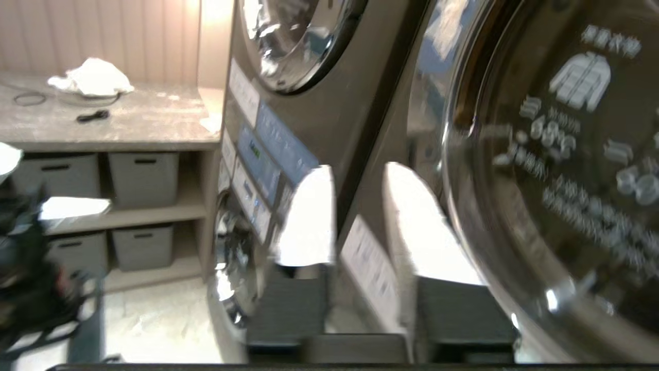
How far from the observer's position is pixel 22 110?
3.698ft

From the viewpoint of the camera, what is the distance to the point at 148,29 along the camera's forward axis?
1422 millimetres

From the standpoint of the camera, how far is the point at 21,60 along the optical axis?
129.3 centimetres

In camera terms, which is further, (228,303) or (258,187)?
(228,303)

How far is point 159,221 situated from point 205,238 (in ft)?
0.774

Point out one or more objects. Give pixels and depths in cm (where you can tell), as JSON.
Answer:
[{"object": "round door", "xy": [541, 154]}, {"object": "white cloth", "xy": [92, 77], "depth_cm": 132.4}, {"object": "counter", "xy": [102, 124], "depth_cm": 118.3}]

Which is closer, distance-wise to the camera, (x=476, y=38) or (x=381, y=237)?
(x=476, y=38)

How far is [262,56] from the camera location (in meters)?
0.781

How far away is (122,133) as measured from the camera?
46.36 inches

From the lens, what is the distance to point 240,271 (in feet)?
3.758

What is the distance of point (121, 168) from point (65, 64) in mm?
502

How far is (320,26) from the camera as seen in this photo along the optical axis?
0.559m

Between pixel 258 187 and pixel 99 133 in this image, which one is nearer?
pixel 258 187

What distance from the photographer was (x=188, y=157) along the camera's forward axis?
1.500 meters

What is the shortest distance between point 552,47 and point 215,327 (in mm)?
1595

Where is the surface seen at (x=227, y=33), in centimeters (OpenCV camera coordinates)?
(-48.1, -69.6, 154.7)

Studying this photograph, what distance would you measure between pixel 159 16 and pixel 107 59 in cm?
28.8

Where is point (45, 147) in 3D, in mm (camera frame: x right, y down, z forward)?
(-899, -117, 1047)
